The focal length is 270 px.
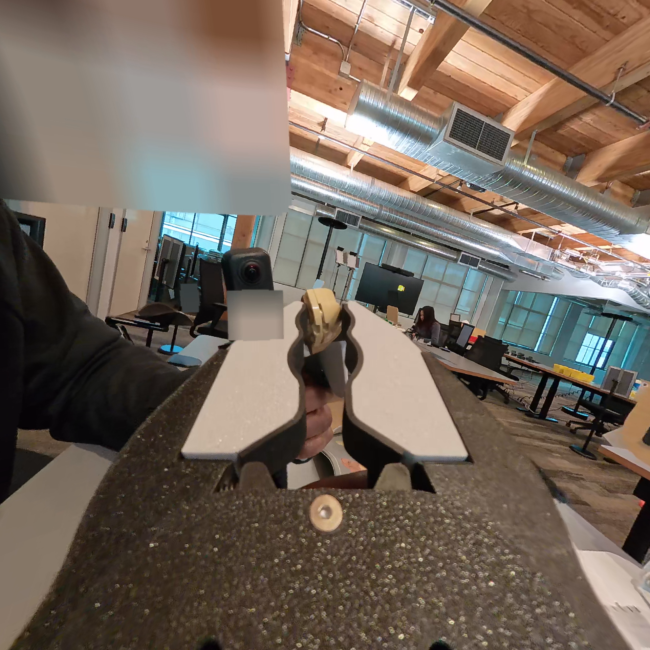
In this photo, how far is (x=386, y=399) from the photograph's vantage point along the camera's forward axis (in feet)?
0.253

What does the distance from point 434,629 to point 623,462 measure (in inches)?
72.09

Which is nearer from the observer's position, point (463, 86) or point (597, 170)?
point (463, 86)

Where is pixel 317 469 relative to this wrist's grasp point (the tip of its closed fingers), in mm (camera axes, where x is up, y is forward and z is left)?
(-217, 247, 11)

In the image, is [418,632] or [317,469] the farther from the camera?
[317,469]

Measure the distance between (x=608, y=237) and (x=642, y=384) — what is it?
181.6 cm

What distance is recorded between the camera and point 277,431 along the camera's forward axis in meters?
0.068

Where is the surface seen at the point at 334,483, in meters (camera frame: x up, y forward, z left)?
(-0.171, 0.293, -0.010)

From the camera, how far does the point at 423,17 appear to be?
7.377ft

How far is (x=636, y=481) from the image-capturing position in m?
2.851

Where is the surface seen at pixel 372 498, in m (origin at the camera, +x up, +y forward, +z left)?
(-0.033, 0.052, -0.009)

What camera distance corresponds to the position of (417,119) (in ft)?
8.070

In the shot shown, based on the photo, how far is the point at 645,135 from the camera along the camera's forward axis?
277.2 cm

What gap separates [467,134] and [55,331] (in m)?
3.176

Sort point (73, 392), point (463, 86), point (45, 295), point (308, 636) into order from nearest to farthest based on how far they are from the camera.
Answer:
point (308, 636) < point (45, 295) < point (73, 392) < point (463, 86)

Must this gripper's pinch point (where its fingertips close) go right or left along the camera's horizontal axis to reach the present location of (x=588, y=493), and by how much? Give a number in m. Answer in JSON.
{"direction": "right", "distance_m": 2.197}

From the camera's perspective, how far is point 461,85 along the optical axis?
111.61 inches

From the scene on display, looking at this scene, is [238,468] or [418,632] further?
[238,468]

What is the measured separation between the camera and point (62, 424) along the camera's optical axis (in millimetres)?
320

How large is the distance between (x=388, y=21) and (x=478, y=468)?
365.7 centimetres

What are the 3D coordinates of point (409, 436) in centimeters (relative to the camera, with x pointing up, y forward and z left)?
(-2.8, 6.8, -2.1)

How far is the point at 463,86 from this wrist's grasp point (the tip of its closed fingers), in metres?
3.936

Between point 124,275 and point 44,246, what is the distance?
122.6cm

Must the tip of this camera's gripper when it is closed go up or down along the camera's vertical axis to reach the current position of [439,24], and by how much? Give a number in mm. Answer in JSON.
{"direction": "up", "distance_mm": 2331}

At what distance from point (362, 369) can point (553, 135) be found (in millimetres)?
4621

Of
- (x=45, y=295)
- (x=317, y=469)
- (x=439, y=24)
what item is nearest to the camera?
(x=45, y=295)

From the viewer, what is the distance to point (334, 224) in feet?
12.025
